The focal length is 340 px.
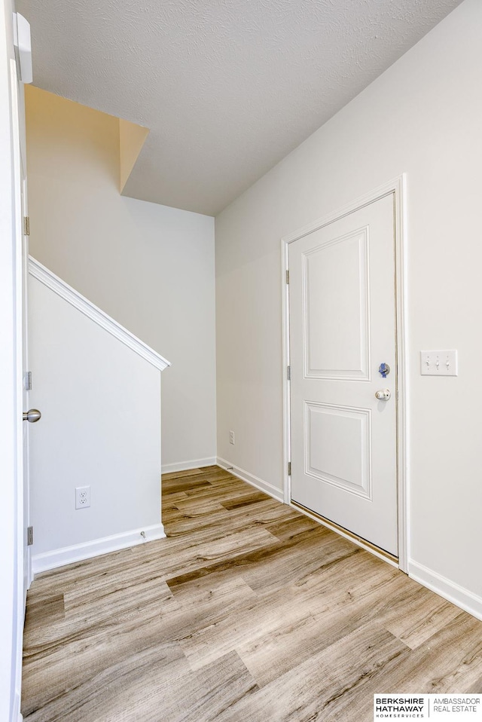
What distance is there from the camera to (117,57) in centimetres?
170

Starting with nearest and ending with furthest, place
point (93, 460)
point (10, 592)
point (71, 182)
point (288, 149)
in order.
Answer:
point (10, 592) → point (93, 460) → point (288, 149) → point (71, 182)

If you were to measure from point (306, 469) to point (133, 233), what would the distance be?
2523 mm

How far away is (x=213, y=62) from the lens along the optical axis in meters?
1.72

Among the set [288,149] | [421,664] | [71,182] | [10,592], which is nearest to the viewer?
[10,592]

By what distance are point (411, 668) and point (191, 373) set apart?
8.80 ft

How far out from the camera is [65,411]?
72.9 inches

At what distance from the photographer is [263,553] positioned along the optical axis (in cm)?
191

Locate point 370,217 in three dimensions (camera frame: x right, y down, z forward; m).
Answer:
(0.71, -0.79, 1.88)

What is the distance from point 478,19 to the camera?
139cm

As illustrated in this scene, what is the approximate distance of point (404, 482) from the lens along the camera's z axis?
171 cm

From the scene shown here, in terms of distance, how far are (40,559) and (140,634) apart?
2.52ft

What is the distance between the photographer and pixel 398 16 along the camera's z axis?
4.88 feet

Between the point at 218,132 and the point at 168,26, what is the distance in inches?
28.5

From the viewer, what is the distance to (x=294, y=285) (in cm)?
248

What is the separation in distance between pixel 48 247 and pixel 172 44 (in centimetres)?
179

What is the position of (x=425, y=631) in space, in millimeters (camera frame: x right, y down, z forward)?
(720, 1058, 1342)

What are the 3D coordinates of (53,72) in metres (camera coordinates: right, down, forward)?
(-0.99, -1.51, 1.80)

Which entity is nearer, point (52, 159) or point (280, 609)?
point (280, 609)

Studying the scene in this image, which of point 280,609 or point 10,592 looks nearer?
point 10,592

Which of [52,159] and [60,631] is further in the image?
[52,159]

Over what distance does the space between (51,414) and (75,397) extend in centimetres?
14

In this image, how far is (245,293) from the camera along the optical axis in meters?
3.07
